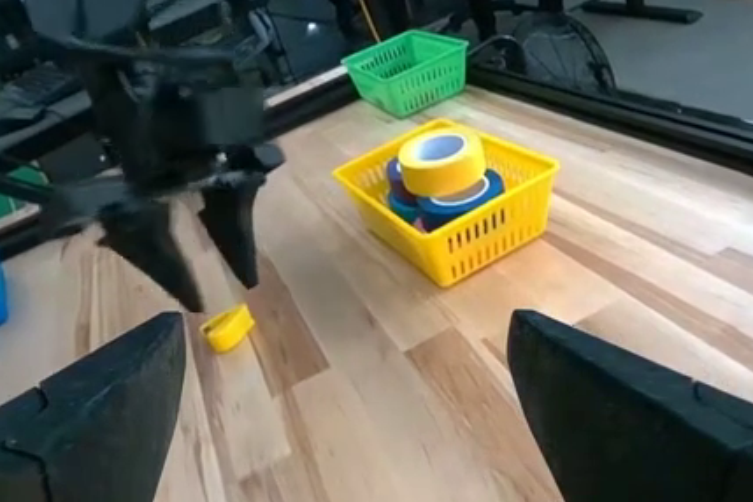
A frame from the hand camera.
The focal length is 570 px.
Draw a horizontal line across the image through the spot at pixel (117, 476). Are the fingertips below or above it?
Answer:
above
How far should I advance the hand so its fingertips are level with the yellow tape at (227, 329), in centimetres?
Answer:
27.7 centimetres
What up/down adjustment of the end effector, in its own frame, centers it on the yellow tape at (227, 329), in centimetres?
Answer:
down: 15.8 centimetres
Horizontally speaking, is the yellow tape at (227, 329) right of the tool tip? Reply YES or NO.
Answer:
NO
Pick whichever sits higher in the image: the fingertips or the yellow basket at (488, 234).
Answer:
the yellow basket at (488, 234)
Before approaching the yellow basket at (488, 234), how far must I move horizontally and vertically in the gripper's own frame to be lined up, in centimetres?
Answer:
right: 11.6 centimetres; down: 7.9 centimetres
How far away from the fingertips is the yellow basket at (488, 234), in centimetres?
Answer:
30.0 centimetres
